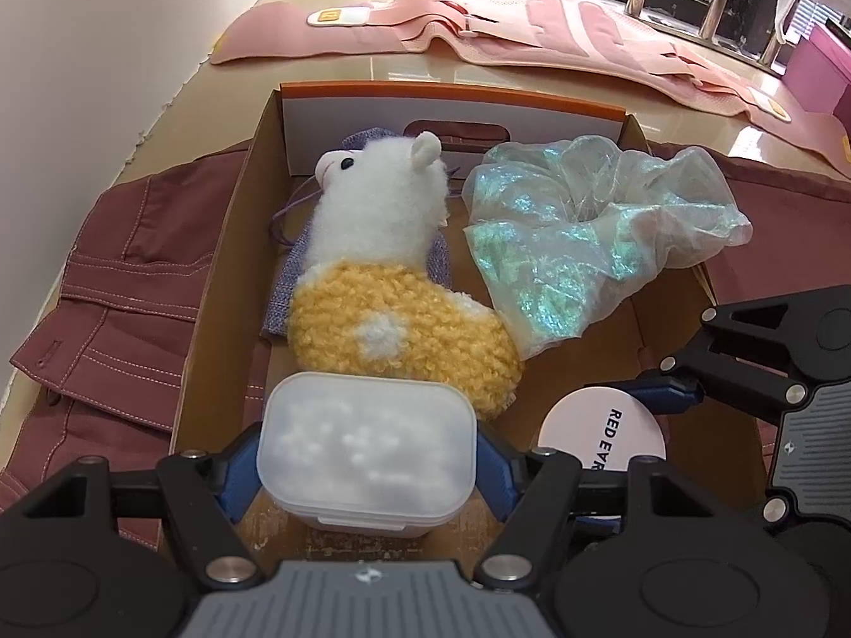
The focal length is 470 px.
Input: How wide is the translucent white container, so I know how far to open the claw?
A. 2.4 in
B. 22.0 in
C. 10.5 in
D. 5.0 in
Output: A
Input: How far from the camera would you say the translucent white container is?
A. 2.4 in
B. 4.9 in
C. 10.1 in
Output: B
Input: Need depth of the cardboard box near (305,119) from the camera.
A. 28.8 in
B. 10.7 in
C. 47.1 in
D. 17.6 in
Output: B
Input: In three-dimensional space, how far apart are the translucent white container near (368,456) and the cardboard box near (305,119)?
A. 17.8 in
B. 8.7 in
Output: B
